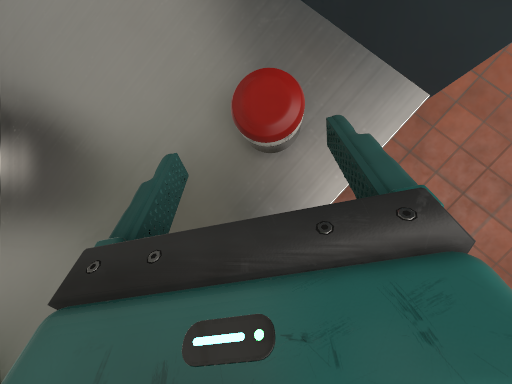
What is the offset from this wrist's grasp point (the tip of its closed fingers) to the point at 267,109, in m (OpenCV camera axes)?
(0.012, -0.035, 0.024)

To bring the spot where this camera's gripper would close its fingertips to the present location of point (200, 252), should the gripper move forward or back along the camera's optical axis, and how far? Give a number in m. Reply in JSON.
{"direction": "back", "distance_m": 0.086}

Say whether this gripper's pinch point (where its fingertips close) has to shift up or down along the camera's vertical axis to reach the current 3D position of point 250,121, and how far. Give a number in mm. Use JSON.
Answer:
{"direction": "up", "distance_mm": 27}

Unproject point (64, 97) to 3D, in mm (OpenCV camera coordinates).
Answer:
(-235, -116, 271)

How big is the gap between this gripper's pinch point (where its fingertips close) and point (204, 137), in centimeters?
11.4

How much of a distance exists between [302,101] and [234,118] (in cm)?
5.6

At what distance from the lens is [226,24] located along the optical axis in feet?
0.801

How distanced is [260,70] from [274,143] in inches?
2.31

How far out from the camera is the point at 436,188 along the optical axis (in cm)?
102.8

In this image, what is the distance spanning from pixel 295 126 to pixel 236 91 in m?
0.056

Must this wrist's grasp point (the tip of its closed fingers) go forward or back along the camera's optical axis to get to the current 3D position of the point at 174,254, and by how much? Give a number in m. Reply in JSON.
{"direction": "back", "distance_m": 0.085}

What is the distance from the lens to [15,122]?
0.281 metres

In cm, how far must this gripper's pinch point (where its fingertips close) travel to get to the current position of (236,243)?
9.8

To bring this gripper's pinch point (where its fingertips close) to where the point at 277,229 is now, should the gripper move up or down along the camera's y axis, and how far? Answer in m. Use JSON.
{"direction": "down", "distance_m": 0.040}

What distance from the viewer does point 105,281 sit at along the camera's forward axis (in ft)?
0.209

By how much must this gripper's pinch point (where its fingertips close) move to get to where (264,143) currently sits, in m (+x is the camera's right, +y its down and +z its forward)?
(0.010, -0.012, 0.038)

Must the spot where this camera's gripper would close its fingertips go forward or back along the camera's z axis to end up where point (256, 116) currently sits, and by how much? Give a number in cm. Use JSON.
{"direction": "forward", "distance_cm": 2.5}

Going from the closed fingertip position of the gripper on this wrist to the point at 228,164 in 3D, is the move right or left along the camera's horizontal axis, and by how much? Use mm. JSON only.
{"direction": "left", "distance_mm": 27}

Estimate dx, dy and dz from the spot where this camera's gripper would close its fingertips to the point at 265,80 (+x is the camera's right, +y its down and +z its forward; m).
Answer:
(0.010, -0.058, 0.025)

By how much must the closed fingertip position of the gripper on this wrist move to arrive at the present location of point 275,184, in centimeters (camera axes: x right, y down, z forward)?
(2.4, 2.1, 8.4)
